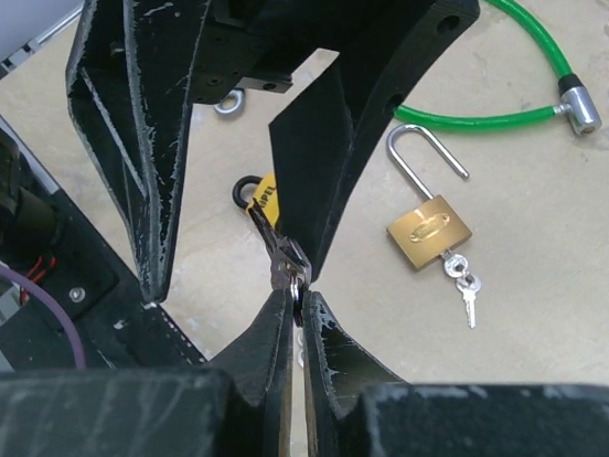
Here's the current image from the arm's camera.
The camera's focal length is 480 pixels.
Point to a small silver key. (286, 268)
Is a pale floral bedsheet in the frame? No
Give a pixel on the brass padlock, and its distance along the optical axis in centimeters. (428, 232), 40.0 centimetres
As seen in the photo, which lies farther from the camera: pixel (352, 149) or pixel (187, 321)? pixel (187, 321)
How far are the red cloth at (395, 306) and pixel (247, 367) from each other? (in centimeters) No red cloth visible
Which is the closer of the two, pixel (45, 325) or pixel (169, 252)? pixel (169, 252)
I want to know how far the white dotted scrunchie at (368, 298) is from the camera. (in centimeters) Not found
